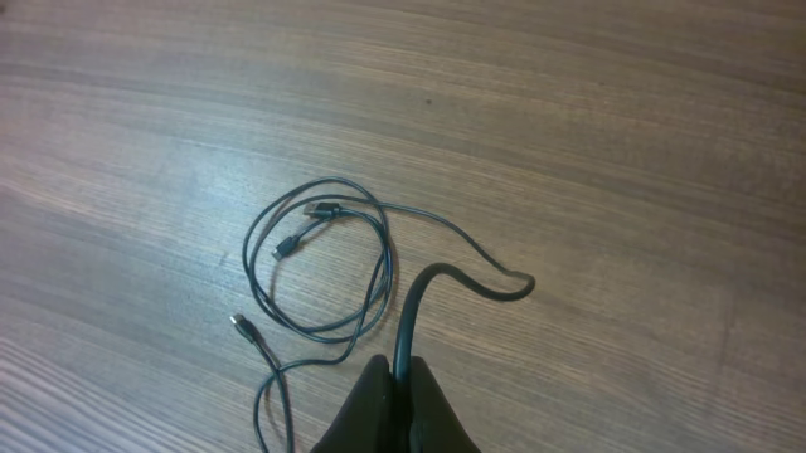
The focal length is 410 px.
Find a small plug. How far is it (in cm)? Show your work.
Location: (244, 327)
Opposite edges: (234, 316), (258, 340)
Size in the image = √((258 − 234)² + (340 − 316)²) = 34 px
Real size ≈ 2.9 cm
Depth = focal length × real size ÷ size in the image = 410 × 2.9 ÷ 34 = 35.0 cm
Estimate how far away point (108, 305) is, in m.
0.35
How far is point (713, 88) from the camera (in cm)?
32.8
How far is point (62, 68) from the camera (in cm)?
44.7
